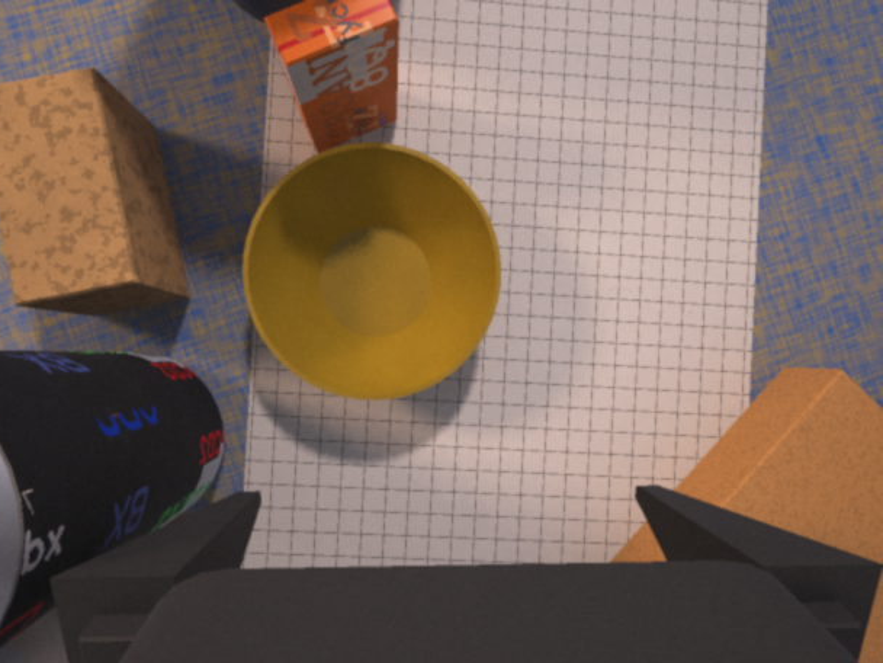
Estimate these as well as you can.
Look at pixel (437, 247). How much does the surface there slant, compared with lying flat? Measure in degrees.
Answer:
47 degrees
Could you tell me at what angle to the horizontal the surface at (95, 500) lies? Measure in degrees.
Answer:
90 degrees
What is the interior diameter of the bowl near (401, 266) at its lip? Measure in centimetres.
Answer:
8.6 cm
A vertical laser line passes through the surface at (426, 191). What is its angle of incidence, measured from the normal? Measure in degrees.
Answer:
53 degrees
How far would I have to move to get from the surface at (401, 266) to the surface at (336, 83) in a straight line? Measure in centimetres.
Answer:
7.0 cm
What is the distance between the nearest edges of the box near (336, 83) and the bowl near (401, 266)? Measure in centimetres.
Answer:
1.1 cm
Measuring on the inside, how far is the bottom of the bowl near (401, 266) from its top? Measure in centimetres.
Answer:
2.7 cm
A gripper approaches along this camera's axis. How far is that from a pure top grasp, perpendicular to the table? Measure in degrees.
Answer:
6 degrees
